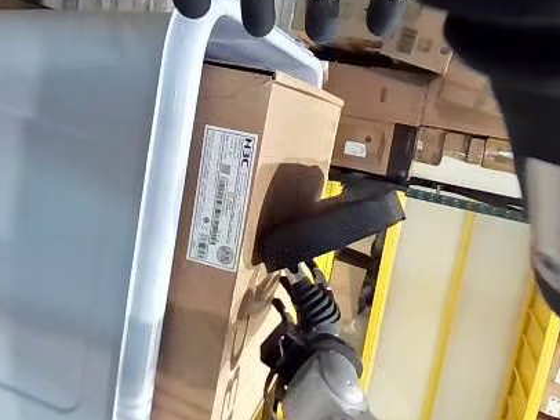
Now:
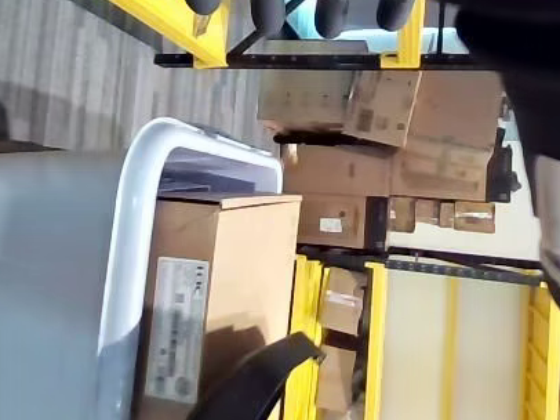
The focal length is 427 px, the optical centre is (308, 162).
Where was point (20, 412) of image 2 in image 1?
[58, 267]
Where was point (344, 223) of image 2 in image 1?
[368, 148]
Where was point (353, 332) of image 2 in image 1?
[367, 252]
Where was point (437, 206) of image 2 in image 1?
[468, 141]
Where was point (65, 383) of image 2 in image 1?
[104, 243]
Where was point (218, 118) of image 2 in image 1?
hidden
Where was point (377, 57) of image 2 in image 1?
out of view
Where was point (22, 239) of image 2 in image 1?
[61, 97]
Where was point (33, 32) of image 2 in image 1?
out of view
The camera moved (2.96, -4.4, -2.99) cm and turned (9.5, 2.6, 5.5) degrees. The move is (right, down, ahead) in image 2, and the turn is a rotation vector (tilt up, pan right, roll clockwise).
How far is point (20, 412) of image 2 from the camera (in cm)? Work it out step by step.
Same point in image 1: (58, 267)
Lens distortion: small
Corrected for the turn = (58, 267) rotated by (-9.5, -2.6, -5.5) degrees = (30, 378)
Parallax in y = 378 − 412 = -34 px
Pixels from centre = 378 − 162 = 216 px
Depth = (focal length × move down − pixels from centre × move ahead) / parallax = (427 × (-4.4) − 216 × (-2.99)) / (-34) = (-1878.8 − (-645.84)) / (-34) = -1232.96 / (-34) = 36.3 cm
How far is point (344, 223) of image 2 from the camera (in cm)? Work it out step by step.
Same point in image 1: (368, 148)
Lens distortion: small
Corrected for the turn = (368, 148) rotated by (-9.5, -2.6, -5.5) degrees = (350, 214)
Parallax in y = 214 − 223 = -9 px, too small to triangulate
Estimated depth ≈ 185.7 cm
